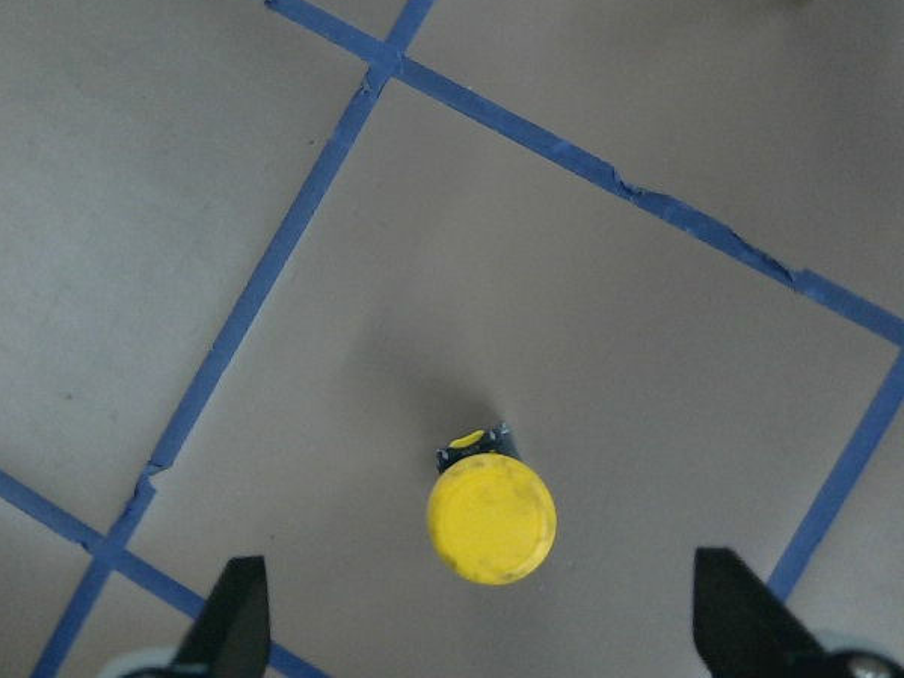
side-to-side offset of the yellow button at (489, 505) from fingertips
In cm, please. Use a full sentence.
Seen from the wrist camera, the yellow button at (489, 505) is offset from the fingertips by 0.8 centimeters right.
